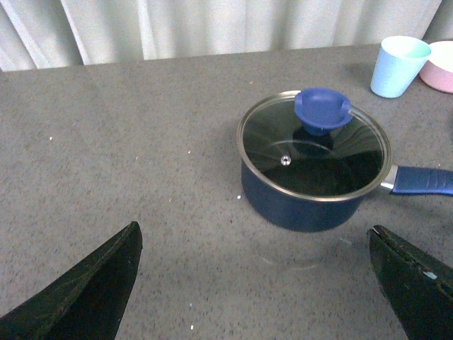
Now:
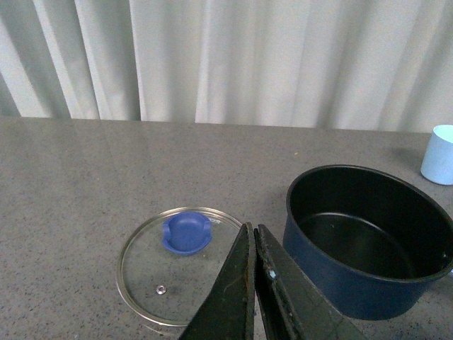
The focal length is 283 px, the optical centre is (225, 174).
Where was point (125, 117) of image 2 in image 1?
[65, 63]
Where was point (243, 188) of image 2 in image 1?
[201, 127]
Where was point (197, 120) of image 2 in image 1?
[145, 57]
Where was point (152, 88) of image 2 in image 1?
[87, 26]
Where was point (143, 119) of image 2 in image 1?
[86, 63]
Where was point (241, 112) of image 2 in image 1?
[191, 43]
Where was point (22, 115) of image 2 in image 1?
out of view
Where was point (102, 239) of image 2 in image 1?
[70, 199]
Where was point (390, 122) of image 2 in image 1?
[345, 36]
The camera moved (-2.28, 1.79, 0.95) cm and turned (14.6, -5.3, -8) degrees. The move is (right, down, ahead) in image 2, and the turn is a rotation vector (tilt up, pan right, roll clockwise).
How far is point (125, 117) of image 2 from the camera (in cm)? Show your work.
Same point in image 1: (65, 63)
Lens distortion: small
Without the rotation = (65, 63) rotated by (-14.6, 5.3, 8) degrees = (118, 126)
Disparity in y = 126 − 117 = 9 px, too small to triangulate
Depth by eye ≈ 67.1 cm
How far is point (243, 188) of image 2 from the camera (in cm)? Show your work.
Same point in image 1: (201, 127)
Lens distortion: small
Without the rotation = (201, 127) rotated by (-14.6, 5.3, 8) degrees = (229, 198)
Disparity in x = 229 − 243 = -14 px
Pixels from centre = 229 − 225 = 4 px
Depth = (focal length × move right − pixels from centre × move ahead) / disparity = (283 × (-2.28) − 4 × 0.95) / (-14) = (-645.24 − 3.8) / (-14) = -649.04 / (-14) = 46.4 cm
